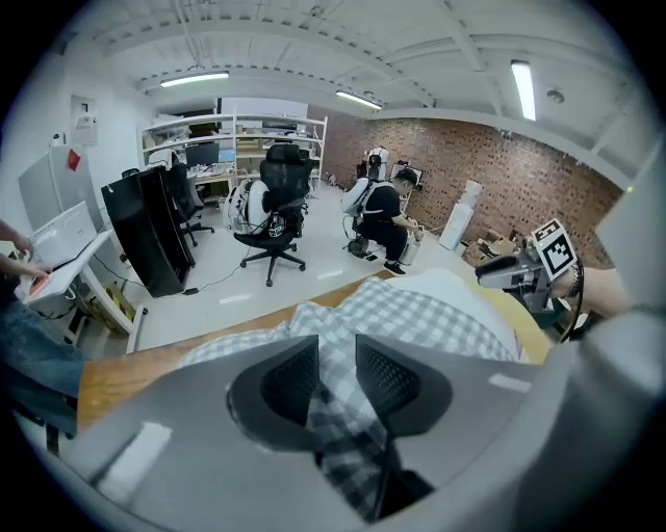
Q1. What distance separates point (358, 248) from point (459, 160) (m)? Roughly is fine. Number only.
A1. 2.8

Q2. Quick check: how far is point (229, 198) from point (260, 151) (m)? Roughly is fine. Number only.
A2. 2.5

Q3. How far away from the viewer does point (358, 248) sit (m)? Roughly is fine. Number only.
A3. 1.9

